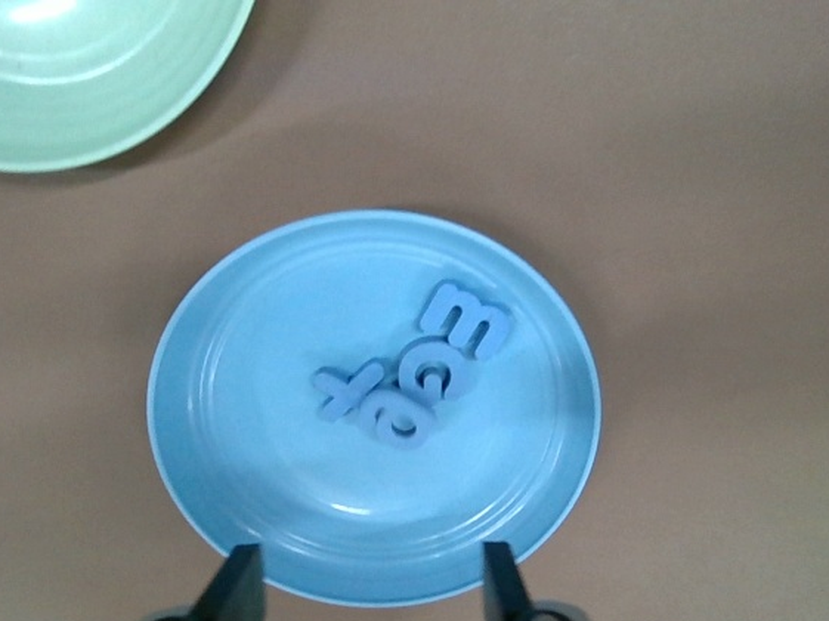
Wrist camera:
finger-to-green plate @ 50,85 gap ... 8.1 inches
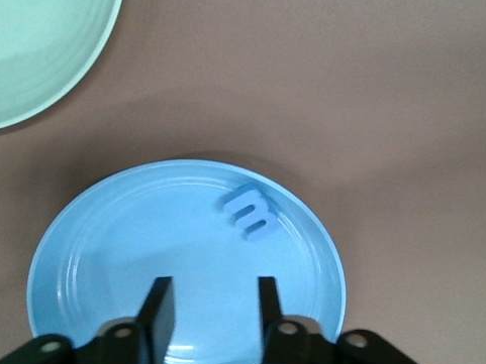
finger-to-plate @ 170,218 gap ... 3.5 inches
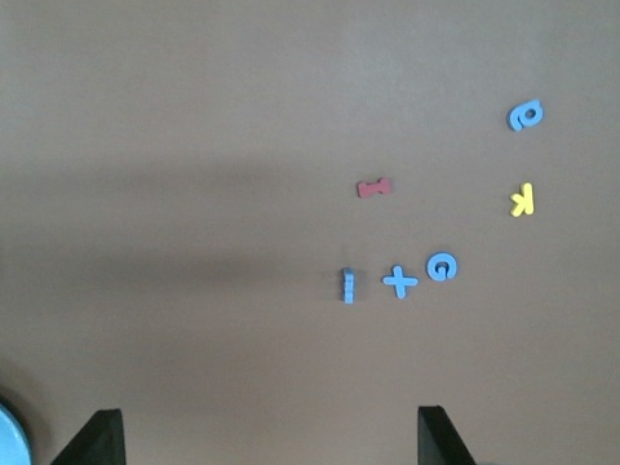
finger-to-blue plus @ 398,279 gap ... 15.9 inches
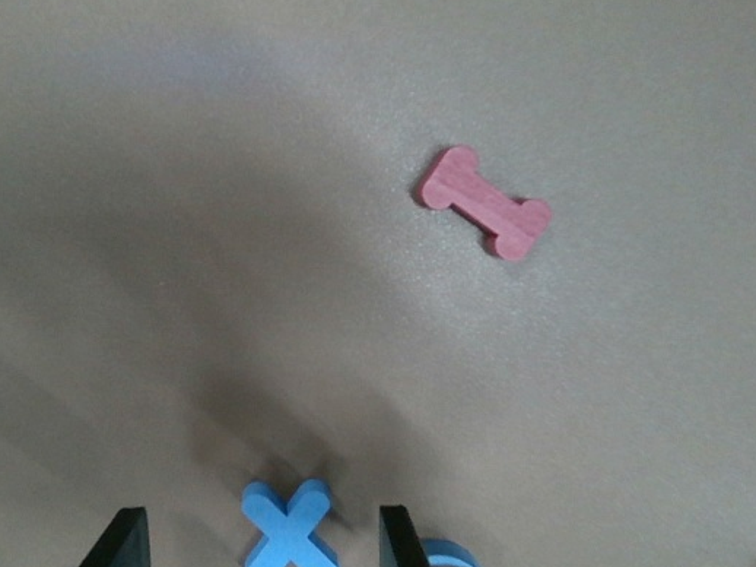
finger-to-blue plus @ 289,539 gap ... 0.3 inches
